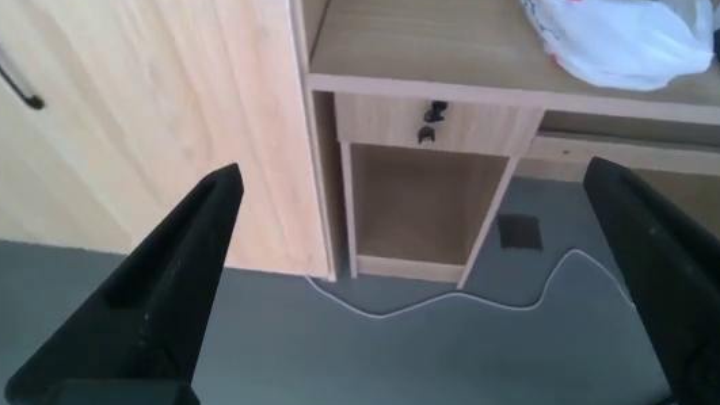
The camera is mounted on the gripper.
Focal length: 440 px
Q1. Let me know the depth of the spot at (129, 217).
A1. 93.7cm

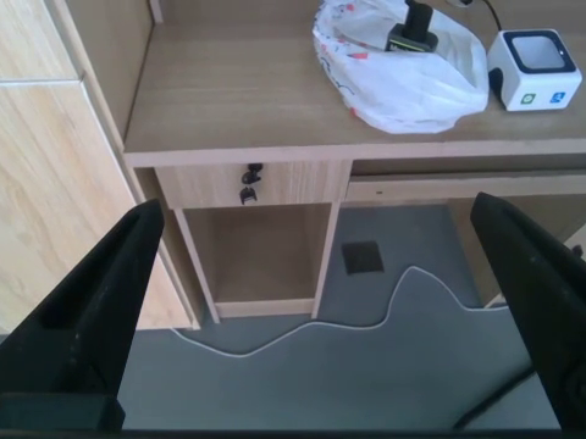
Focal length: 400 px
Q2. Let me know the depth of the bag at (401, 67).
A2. 53.2cm

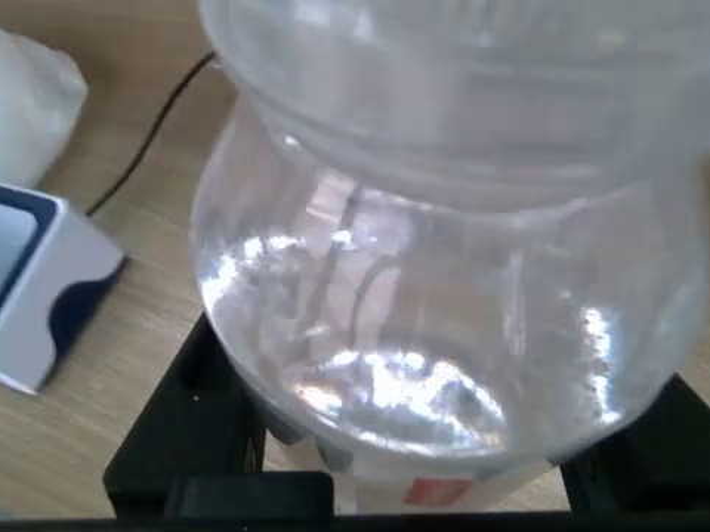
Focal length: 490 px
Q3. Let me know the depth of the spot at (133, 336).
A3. 31.3cm

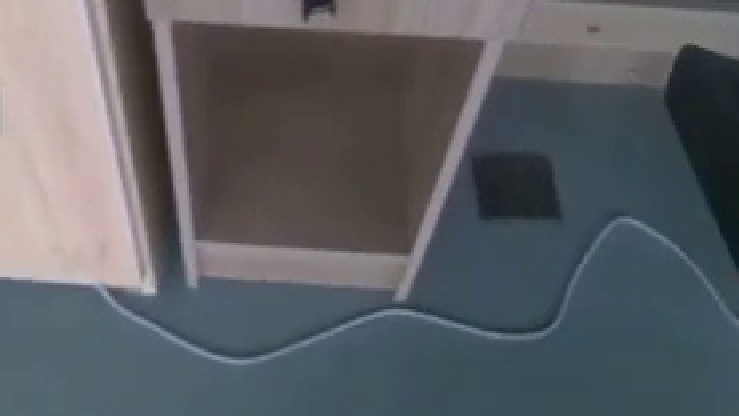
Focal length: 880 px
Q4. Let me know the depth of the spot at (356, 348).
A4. 114.7cm

